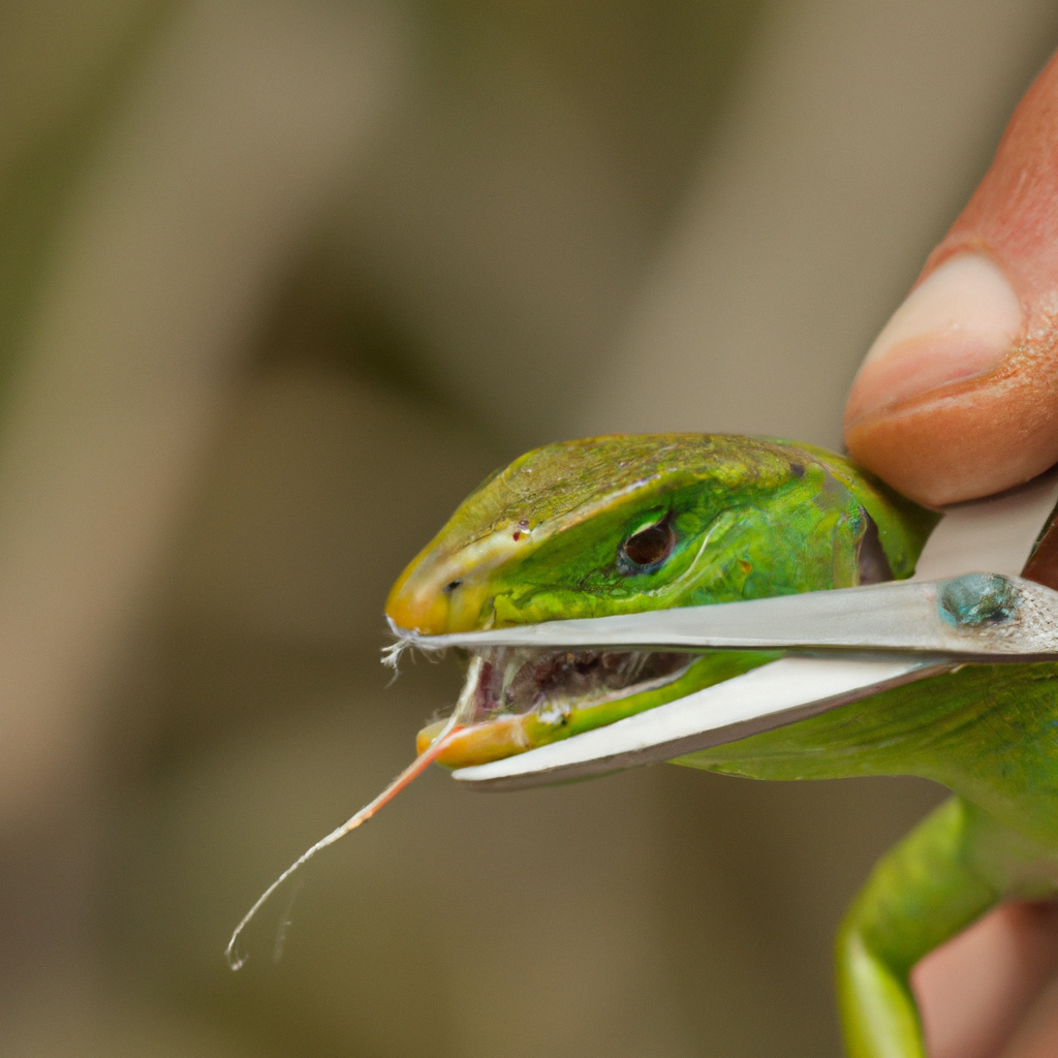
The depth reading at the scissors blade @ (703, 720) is 10.2cm.
